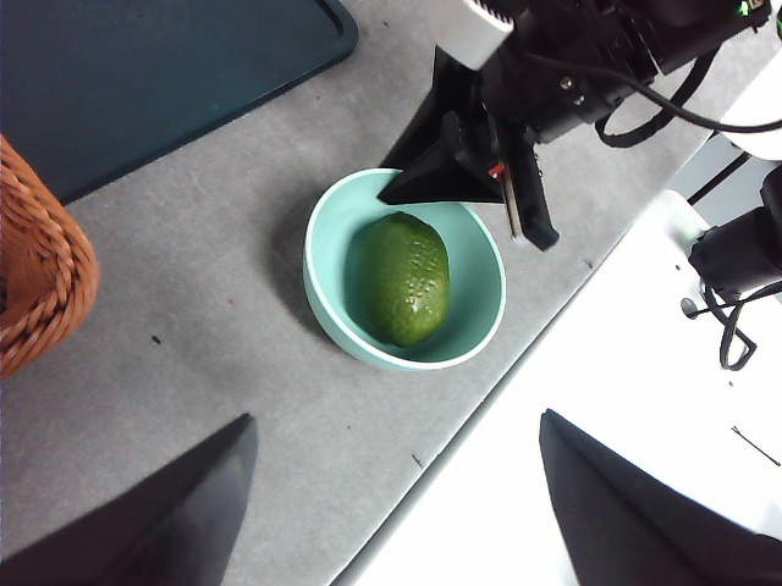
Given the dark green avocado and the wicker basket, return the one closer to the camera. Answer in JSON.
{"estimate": "wicker basket"}
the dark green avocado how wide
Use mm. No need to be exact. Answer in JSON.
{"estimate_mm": 51}
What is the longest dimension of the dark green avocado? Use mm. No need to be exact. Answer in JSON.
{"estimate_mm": 80}
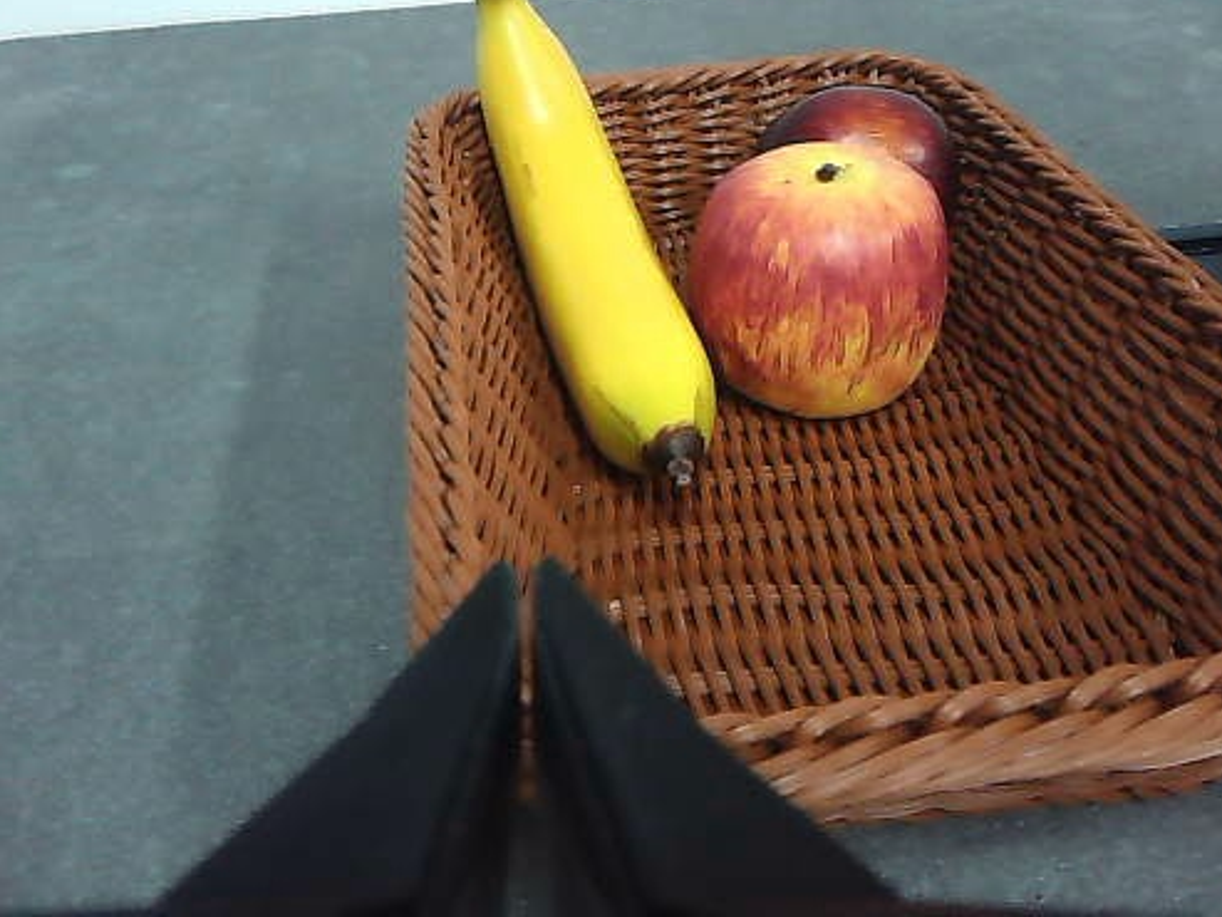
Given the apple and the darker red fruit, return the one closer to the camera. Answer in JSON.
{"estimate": "apple"}
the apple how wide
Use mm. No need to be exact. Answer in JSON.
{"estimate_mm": 70}
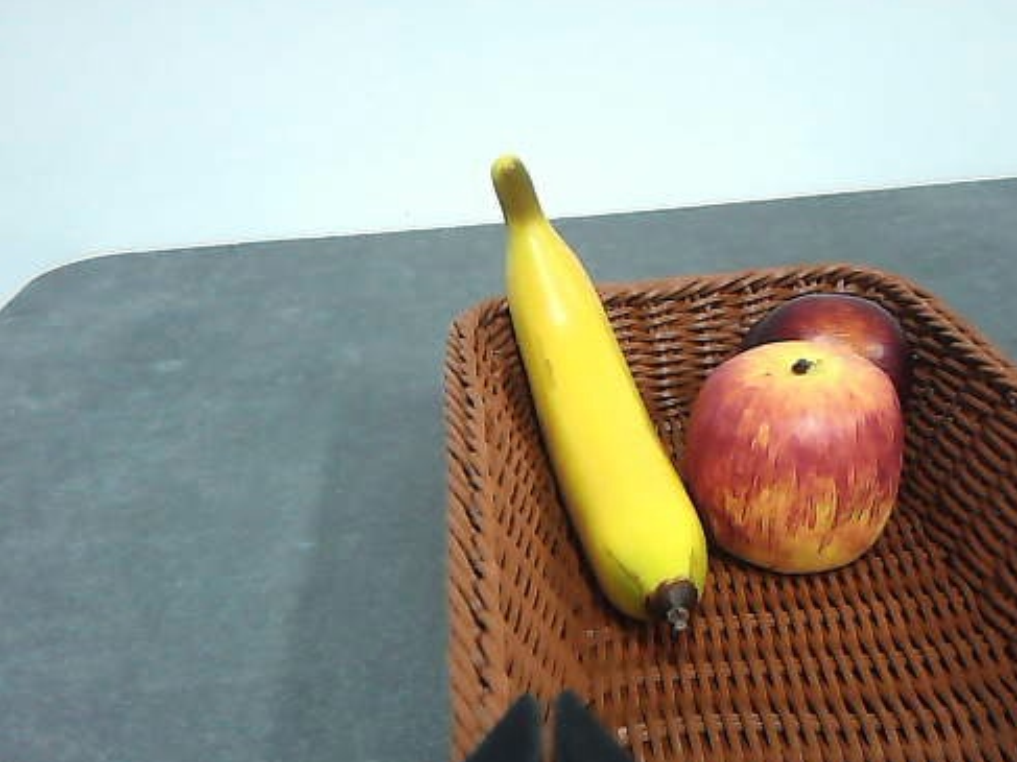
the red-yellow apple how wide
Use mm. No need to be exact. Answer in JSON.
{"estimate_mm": 69}
